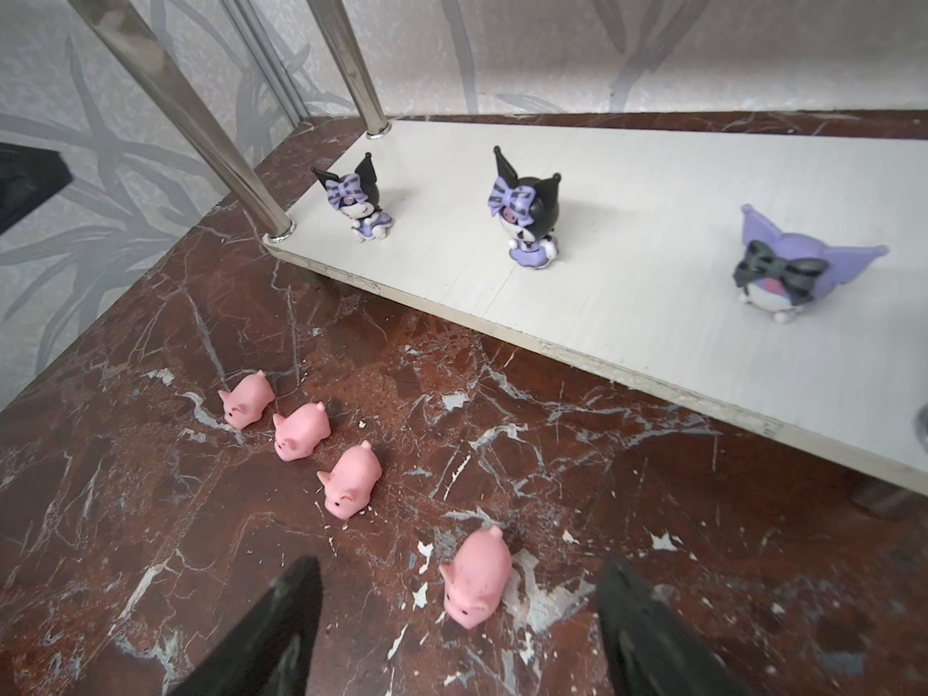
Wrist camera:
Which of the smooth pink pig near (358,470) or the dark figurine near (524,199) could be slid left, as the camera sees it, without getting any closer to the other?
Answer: the smooth pink pig
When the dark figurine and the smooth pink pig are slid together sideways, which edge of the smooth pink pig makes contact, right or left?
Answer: right
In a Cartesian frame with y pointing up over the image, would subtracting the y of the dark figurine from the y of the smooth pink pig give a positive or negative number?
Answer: negative
